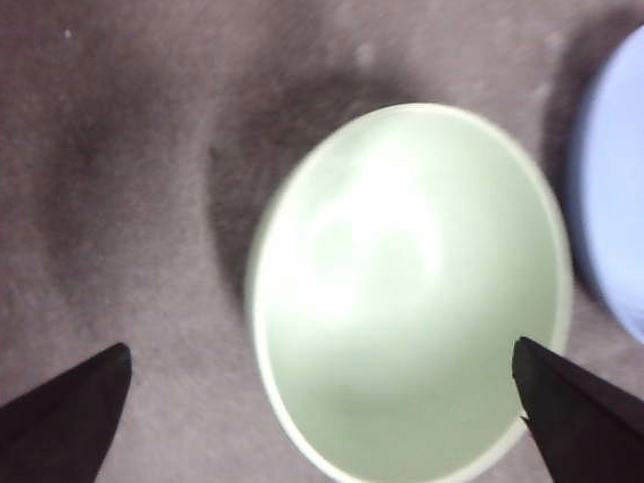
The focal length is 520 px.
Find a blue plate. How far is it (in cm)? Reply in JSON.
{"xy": [624, 183], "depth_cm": 30.8}
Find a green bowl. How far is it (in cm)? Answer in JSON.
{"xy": [410, 252], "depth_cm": 24.5}
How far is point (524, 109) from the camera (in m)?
0.278
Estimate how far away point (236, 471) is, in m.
0.211
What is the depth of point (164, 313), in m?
0.197
